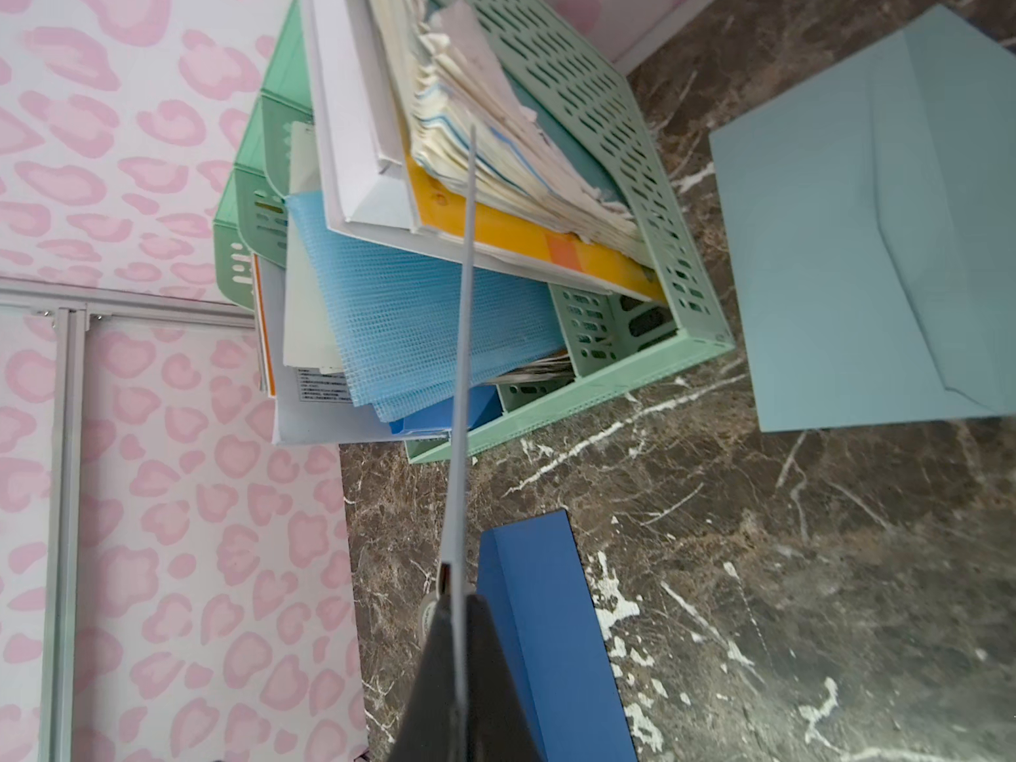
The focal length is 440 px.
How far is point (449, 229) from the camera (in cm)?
20.2
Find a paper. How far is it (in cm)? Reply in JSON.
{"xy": [906, 181], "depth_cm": 26.5}
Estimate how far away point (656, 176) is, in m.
0.361
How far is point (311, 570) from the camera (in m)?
0.788
